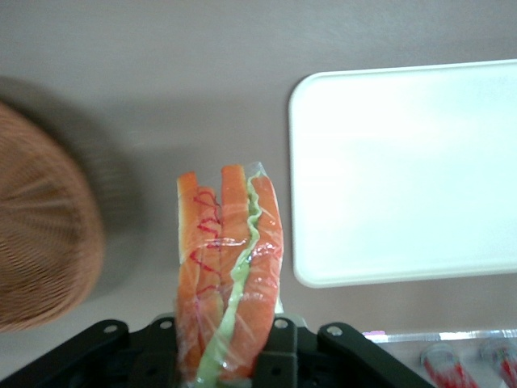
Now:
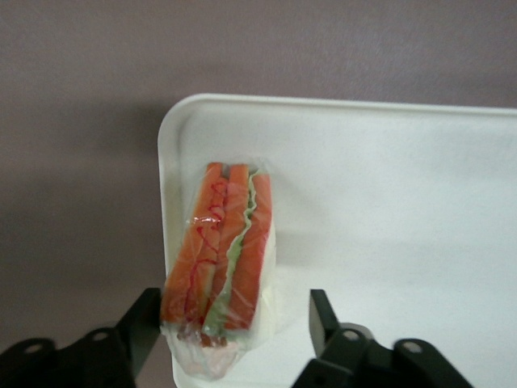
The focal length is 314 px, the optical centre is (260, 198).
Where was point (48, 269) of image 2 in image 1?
hidden
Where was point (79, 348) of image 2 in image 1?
on the gripper
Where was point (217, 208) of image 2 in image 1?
moved
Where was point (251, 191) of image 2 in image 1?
moved
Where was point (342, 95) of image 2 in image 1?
[401, 62]
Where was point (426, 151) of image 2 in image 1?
[455, 92]
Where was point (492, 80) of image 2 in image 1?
[496, 40]
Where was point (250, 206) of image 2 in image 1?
moved
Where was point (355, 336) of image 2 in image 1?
on the gripper
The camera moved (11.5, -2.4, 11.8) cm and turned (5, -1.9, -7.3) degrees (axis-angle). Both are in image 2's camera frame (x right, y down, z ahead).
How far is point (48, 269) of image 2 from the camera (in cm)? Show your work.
In image 1: hidden, so can't triangulate
Estimated depth: about 25.8 cm
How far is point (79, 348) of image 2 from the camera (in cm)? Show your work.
In image 1: it moves with the camera, so can't triangulate
Estimated depth: about 10.5 cm
